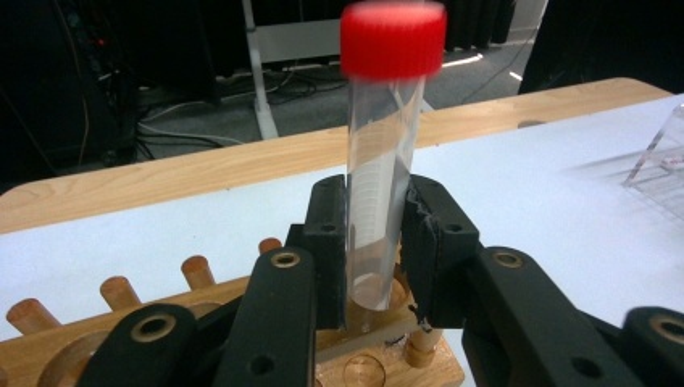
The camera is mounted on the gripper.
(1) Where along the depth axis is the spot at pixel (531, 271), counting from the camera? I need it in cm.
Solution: Roughly 6.7 cm
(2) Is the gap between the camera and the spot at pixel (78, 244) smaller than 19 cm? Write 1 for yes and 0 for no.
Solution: 0
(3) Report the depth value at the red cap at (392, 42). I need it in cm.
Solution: Roughly 6.3 cm
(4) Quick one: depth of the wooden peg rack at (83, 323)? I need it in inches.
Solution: Roughly 4.3 in
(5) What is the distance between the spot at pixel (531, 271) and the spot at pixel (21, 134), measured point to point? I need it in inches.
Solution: Roughly 54.0 in
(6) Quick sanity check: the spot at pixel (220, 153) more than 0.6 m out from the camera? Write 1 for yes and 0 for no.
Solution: 0
